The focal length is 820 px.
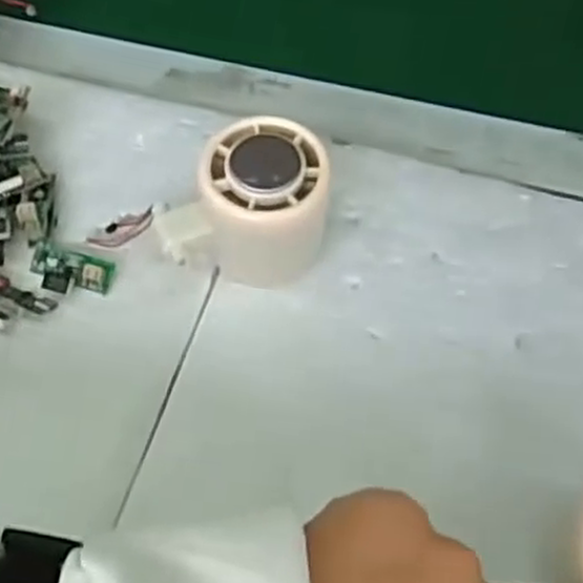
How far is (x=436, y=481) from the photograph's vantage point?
1.057 feet

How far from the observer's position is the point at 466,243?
384 millimetres

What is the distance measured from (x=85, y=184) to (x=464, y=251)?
7.18 inches

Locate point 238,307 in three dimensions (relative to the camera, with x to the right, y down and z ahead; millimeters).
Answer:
(-24, 7, 367)

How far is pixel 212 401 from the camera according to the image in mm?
346

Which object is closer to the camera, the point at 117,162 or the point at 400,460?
the point at 400,460

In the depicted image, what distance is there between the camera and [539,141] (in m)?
0.433

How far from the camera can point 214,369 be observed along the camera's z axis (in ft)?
1.157

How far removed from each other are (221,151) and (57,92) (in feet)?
0.431

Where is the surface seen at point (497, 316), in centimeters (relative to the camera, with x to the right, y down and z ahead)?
(8.9, 1.1, 36.3)

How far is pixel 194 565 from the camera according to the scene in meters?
0.191

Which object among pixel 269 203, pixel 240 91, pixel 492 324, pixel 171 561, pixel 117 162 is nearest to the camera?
pixel 171 561

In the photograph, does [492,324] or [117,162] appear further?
[117,162]

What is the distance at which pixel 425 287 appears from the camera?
37.1 cm

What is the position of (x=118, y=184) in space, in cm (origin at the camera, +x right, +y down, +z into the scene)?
(-8.4, -5.2, 39.3)

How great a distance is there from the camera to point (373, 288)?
1.214 ft

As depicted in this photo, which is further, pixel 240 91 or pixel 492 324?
pixel 240 91

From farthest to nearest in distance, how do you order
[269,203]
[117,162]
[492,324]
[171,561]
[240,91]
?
[240,91] > [117,162] > [492,324] > [269,203] > [171,561]

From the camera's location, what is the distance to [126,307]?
1.179ft

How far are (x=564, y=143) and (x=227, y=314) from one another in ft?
0.667

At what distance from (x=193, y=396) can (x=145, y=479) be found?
0.040 meters

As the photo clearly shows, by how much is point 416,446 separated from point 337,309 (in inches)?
2.79

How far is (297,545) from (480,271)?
21.1cm
